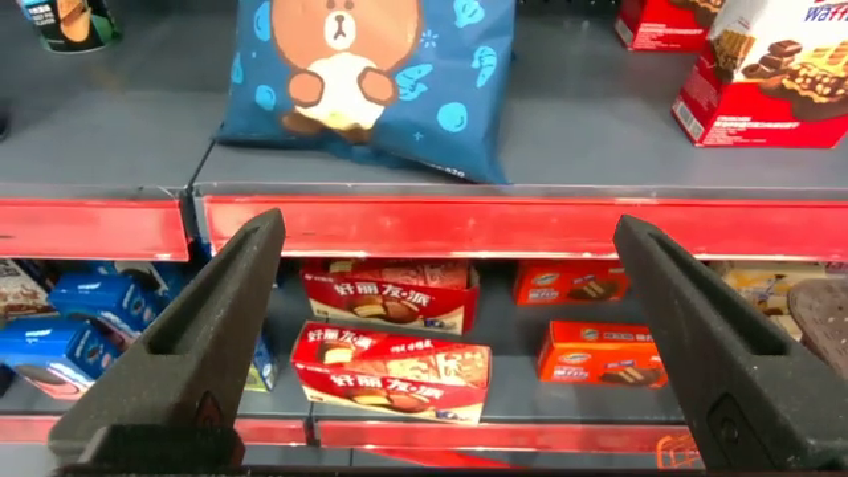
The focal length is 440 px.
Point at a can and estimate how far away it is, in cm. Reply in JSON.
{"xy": [74, 24], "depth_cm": 37.4}
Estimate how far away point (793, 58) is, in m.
0.250
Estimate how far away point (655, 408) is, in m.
0.571
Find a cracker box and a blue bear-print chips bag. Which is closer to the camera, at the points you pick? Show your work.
Cracker box: pixel (399, 375), depth ≈ 49.0 cm
Blue bear-print chips bag: pixel (369, 78), depth ≈ 22.3 cm
Compare the depths: 22.3 < 49.0
Closer: blue bear-print chips bag
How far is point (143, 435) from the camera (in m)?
0.060
